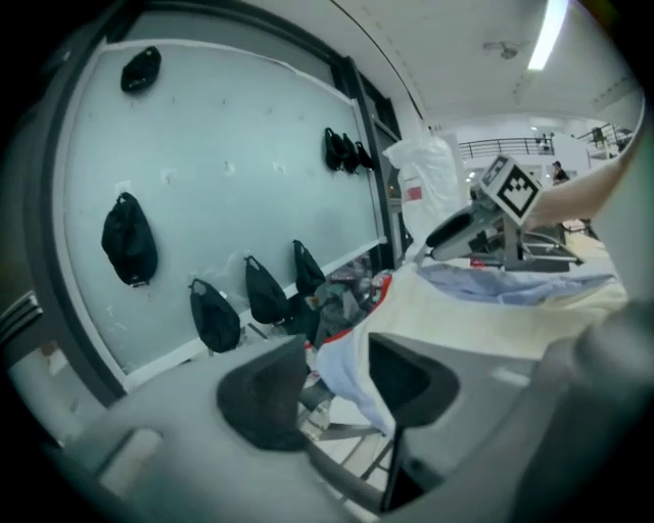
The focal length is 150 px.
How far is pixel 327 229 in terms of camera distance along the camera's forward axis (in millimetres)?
794

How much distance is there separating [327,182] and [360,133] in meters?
0.664

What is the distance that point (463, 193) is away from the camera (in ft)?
1.709

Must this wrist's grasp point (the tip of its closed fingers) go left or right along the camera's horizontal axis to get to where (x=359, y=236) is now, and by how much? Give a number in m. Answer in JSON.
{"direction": "right", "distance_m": 0.162}

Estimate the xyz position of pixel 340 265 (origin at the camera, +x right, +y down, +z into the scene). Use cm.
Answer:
(4.0, 3.8, 86.8)

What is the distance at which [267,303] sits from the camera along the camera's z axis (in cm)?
46.8

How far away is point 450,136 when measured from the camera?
1.258 metres

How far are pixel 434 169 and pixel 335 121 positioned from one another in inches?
28.91

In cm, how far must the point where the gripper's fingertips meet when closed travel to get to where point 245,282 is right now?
50.2

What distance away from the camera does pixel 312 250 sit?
0.720 m

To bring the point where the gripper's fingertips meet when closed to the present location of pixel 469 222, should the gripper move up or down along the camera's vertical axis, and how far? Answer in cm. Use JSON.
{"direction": "up", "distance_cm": 11.1}

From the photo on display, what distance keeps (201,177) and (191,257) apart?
0.845 ft

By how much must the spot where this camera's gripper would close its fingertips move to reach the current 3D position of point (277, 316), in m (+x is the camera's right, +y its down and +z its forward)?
(-0.205, 0.150, 0.394)

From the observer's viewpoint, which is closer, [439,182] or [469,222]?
[469,222]

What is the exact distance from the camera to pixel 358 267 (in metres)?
1.239

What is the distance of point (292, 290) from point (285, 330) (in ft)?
0.930

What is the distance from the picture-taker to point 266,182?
1.762 ft

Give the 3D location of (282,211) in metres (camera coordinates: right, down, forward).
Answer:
(-0.209, -0.190, 0.598)

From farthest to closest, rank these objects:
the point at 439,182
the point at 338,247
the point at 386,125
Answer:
the point at 386,125 > the point at 338,247 > the point at 439,182

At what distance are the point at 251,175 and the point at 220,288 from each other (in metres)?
0.418

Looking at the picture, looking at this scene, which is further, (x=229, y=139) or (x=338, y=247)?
(x=338, y=247)

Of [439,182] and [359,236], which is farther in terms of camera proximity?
[359,236]

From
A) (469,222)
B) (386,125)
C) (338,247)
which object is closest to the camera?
(469,222)

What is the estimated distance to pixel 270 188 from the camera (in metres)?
0.551

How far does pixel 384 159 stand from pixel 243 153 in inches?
41.67

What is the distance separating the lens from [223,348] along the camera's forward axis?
1.271ft

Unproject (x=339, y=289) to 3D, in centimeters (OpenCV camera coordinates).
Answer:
(4.5, 23.3, 113.0)
